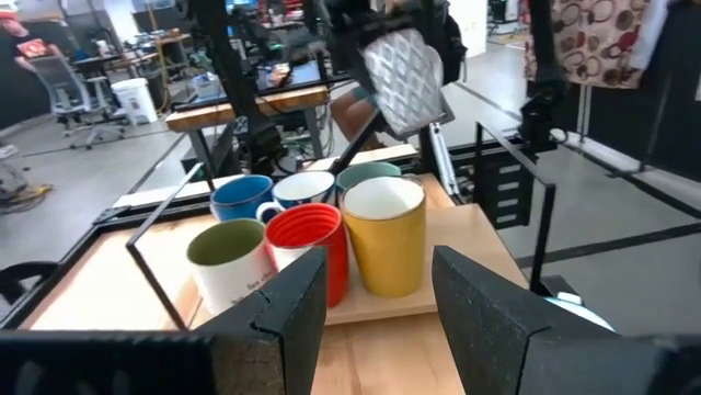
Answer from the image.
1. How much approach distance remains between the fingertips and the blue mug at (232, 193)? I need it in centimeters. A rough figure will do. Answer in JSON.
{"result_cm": 39}
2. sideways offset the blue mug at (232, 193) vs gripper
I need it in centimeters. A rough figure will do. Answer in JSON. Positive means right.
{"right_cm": -18}
